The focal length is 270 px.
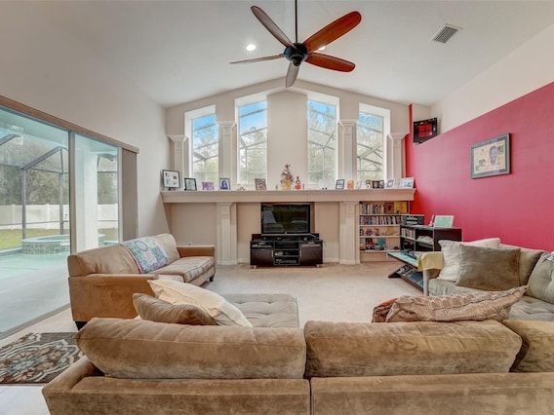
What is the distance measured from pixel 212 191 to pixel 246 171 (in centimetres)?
88

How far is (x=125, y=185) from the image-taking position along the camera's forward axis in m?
4.43

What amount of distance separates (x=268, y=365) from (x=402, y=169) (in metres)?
5.57

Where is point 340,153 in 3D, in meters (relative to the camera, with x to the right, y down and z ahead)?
(1.36, -1.14, 5.57)

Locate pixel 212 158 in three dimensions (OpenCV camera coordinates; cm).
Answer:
(-140, -107, 587)

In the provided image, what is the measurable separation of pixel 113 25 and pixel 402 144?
17.2 feet

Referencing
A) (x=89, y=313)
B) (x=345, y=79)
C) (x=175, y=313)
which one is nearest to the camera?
(x=175, y=313)

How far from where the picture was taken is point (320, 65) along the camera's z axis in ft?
10.1

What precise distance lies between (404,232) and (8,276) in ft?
17.7

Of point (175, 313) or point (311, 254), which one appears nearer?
point (175, 313)

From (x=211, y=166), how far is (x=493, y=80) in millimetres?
5053

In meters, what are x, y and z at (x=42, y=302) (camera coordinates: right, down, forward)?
(-2.59, 1.05, 3.06)

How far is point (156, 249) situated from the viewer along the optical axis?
3590mm

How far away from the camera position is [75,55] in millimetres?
3283

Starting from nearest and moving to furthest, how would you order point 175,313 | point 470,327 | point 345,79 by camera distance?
point 470,327 → point 175,313 → point 345,79

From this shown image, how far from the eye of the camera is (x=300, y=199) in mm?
5308

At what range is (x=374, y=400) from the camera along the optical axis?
2.74ft

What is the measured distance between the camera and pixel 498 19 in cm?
285

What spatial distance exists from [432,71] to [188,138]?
15.5 ft

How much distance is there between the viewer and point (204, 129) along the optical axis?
19.4 feet

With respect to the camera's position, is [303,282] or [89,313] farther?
[303,282]

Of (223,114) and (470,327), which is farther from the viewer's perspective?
(223,114)

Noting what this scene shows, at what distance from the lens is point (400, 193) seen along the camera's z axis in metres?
5.26
